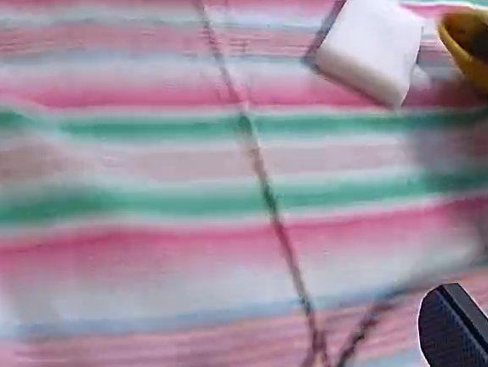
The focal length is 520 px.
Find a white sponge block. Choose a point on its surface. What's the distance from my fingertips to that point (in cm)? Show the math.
Where the fingertips would meet: pixel (198, 266), depth ≈ 13.1 cm
White sponge block: pixel (371, 48), depth ≈ 29.9 cm
Ahead = object depth - fingertip depth = 29.9 - 13.1 = 16.8 cm
Right of the fingertips ≈ 10.3 cm
Down from the fingertips ≈ -8.4 cm
Distance = sqrt(ahead^2 + right^2 + down^2) = sqrt(16.8^2 + 10.3^2 + (-8.4)^2) = 21.4 cm
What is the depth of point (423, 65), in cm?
32.9
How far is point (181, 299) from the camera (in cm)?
18.7
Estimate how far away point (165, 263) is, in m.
0.20
